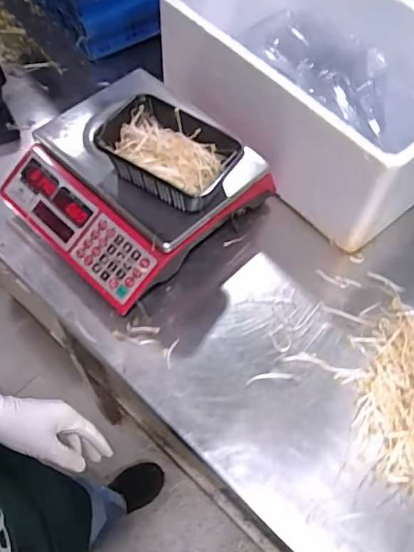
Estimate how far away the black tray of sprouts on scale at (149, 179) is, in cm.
67.8
